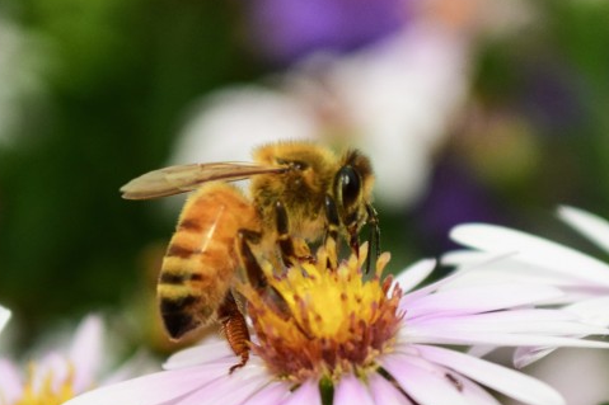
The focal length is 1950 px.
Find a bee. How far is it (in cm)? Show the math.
Pixel: (251, 227)
Edges: (157, 288), (365, 156)
Apparent size = sqrt((365 - 157)^2 + (288 - 156)^2) = 246 px
Physical size ≈ 1.5 cm
Depth = focal length * physical size / apparent size = 1950 * 1.5 / 246 = 11.9 cm
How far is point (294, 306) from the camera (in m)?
0.104
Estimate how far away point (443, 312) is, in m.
0.102
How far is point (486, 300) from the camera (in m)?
0.101
